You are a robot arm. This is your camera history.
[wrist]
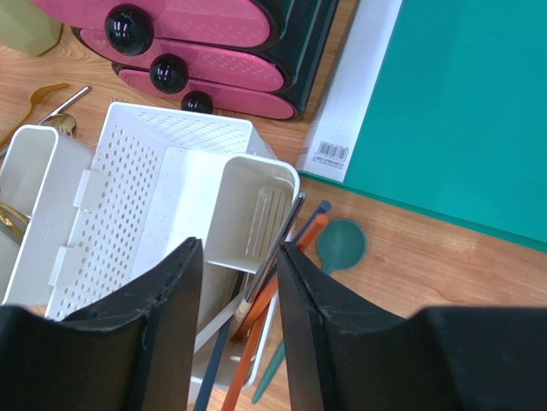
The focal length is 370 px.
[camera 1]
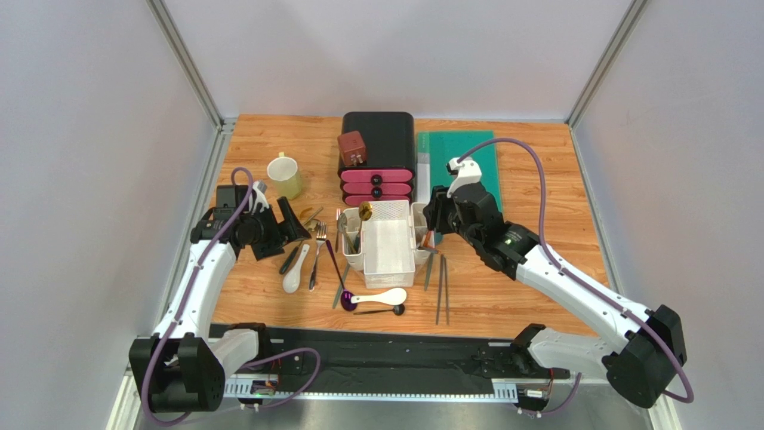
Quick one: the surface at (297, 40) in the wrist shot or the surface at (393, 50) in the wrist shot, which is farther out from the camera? surface at (393, 50) in the wrist shot
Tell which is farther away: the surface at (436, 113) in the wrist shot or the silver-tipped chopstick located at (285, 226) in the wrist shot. surface at (436, 113) in the wrist shot
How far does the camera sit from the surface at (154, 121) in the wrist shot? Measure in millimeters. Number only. 305
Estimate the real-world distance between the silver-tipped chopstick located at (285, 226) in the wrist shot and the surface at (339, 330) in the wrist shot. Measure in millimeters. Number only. 146
